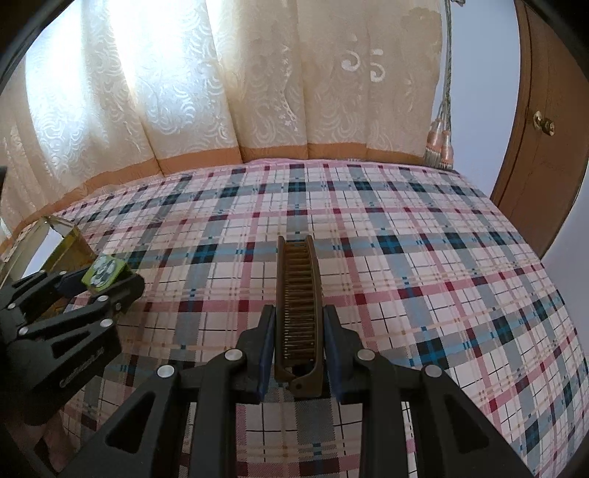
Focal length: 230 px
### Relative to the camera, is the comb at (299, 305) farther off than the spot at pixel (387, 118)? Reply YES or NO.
NO

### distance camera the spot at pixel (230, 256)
Looks like 18.8 centimeters.

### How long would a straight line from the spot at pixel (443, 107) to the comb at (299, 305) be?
Roughly 43.2 centimeters in a straight line.

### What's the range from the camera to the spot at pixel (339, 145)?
Roughly 31.2 centimeters.

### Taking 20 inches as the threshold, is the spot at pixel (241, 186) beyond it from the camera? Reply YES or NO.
NO

